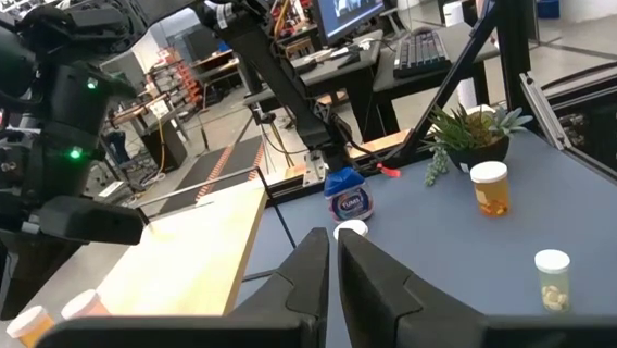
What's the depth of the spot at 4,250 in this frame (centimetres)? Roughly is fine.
around 26 cm
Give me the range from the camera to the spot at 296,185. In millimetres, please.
around 791 mm
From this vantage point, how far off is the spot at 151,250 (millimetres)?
around 444 mm
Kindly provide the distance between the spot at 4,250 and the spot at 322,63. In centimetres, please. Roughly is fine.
around 113 cm
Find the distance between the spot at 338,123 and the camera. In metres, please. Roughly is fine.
around 0.70 m
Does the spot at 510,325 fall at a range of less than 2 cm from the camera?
no
